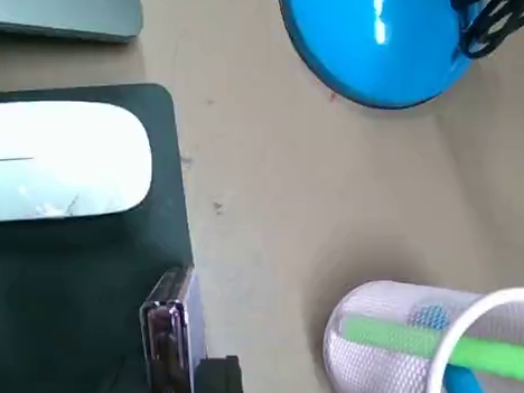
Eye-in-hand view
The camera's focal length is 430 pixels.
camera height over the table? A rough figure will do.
Approximately 0.24 metres
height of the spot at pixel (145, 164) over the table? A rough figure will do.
Approximately 0.02 metres
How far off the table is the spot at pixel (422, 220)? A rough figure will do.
Approximately 0.00 metres
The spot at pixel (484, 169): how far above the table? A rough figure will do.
Approximately 0.00 metres
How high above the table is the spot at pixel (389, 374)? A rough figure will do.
Approximately 0.06 metres
